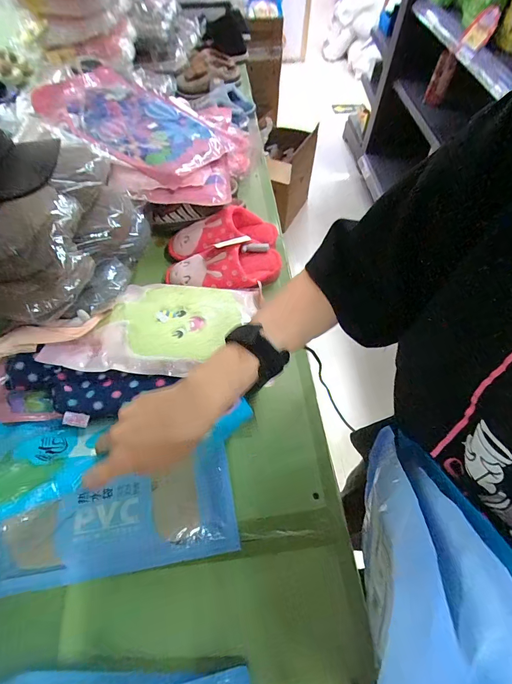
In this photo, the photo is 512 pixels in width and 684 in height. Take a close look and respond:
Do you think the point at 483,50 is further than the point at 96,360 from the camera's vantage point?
Yes

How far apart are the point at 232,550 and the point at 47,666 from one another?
210mm

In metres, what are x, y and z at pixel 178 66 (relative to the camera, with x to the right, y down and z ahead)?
(-0.230, -0.816, 1.029)

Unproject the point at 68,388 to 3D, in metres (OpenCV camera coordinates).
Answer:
(-0.253, 0.063, 0.468)

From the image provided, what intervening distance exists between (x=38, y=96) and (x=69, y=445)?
2.227 ft

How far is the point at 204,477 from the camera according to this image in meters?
0.451

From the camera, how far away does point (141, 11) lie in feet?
3.159

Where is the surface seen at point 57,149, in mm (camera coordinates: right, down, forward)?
(-277, -268, 484)

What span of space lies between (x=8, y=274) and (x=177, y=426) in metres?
0.319

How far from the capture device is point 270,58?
5.010 ft

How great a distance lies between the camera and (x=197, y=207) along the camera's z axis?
642 millimetres

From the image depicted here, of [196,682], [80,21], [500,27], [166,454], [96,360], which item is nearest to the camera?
[166,454]

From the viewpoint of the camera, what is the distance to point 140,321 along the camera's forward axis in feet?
1.681

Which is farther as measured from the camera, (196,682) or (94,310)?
(94,310)

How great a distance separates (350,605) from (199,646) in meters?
0.167

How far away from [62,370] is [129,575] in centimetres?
27.2

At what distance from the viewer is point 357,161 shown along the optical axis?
6.652 feet

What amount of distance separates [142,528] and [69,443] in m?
0.139

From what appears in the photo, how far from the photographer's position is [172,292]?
0.563 meters

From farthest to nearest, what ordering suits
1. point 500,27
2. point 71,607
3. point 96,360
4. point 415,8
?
point 415,8, point 500,27, point 96,360, point 71,607

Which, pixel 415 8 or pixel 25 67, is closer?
pixel 25 67

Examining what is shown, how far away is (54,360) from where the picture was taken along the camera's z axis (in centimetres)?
47.9

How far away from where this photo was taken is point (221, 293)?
0.571 meters
